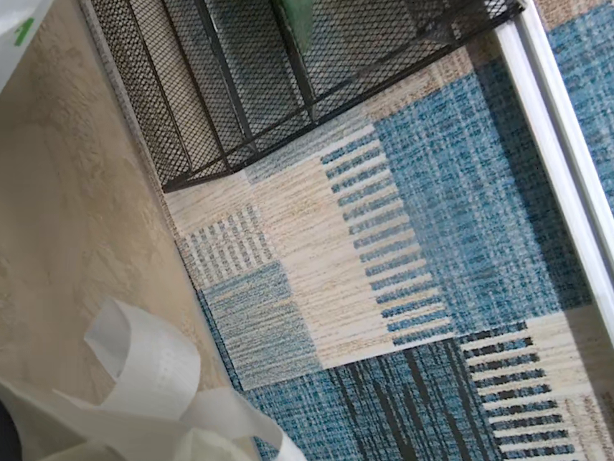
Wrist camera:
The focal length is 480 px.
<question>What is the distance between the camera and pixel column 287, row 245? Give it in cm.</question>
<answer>56 cm</answer>
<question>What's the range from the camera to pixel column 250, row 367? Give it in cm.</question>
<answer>60 cm</answer>
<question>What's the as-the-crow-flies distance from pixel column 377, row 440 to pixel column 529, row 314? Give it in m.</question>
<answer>0.21 m</answer>
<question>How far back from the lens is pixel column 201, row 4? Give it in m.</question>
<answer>0.53 m</answer>
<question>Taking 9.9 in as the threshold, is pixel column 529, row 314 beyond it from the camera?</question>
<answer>yes</answer>
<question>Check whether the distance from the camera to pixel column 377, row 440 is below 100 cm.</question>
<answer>yes</answer>
